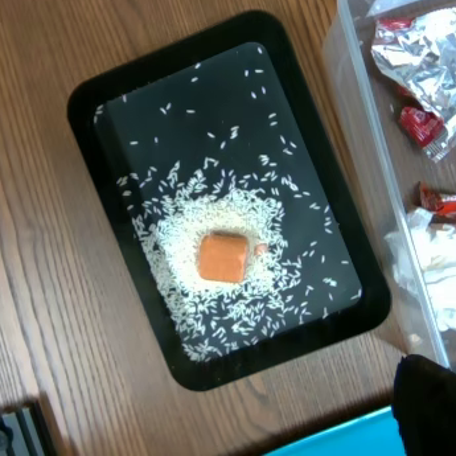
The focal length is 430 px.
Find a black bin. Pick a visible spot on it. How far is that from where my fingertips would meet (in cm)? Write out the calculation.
Where the fingertips would meet: pixel (187, 371), depth ≈ 9.5 cm
Black bin: pixel (79, 113), depth ≈ 37.8 cm
Ahead = object depth - fingertip depth = 37.8 - 9.5 = 28.3 cm
Right of the fingertips ≈ -9.7 cm
Down from the fingertips ≈ -12.7 cm
Distance = sqrt(ahead^2 + right^2 + down^2) = sqrt(28.3^2 + (-9.7)^2 + (-12.7)^2) = 32.5 cm
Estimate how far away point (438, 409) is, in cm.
7.9
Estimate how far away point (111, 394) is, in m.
0.396
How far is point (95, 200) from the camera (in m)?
0.390
